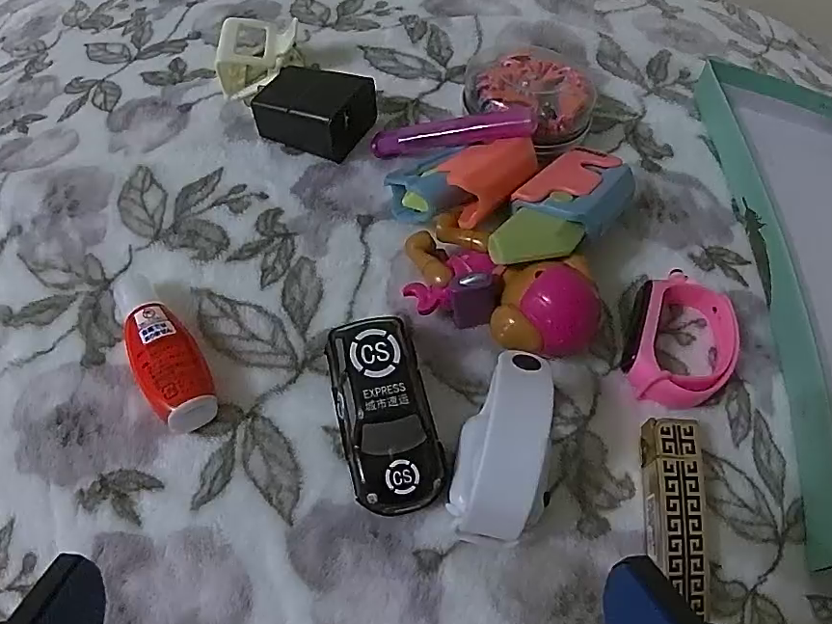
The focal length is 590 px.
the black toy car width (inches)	1.2
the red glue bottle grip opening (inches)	1.1
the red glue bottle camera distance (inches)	8.5
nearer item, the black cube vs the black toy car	black toy car
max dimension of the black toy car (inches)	2.7
